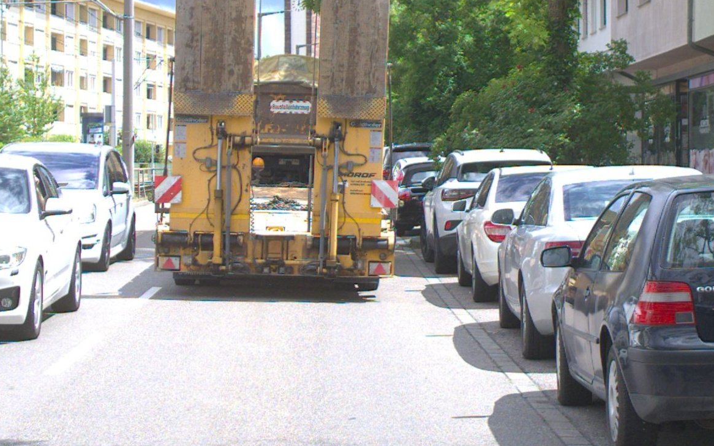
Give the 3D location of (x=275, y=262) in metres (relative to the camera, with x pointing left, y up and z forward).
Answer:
(0.85, -0.40, 21.75)

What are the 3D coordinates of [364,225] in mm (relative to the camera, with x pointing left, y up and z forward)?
(-81, -22, 21683)

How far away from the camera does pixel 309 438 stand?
1168cm

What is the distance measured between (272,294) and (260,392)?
939cm

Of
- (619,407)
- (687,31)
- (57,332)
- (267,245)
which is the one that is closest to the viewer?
(619,407)

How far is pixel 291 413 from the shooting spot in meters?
12.8

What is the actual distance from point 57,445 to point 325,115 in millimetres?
21734

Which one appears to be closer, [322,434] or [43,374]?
[322,434]

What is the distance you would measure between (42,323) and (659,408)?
7469mm

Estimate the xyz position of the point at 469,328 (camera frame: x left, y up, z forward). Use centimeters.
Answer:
(-103, -97, 1936)

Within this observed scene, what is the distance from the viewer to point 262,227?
21623mm

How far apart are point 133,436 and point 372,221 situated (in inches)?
406

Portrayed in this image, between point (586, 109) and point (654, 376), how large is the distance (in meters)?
23.0

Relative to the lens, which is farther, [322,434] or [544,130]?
[544,130]

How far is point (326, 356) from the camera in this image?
1642 centimetres

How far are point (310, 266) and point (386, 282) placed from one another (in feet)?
2.74

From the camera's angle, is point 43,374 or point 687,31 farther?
point 687,31

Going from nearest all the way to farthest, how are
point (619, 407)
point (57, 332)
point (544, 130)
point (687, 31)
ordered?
point (619, 407) < point (57, 332) < point (544, 130) < point (687, 31)

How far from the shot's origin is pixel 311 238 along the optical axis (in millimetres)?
21790

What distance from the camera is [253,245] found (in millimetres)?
21730

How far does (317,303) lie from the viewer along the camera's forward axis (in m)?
21.9

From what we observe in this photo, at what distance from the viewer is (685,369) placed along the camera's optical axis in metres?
10.1

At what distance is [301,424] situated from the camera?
12393mm
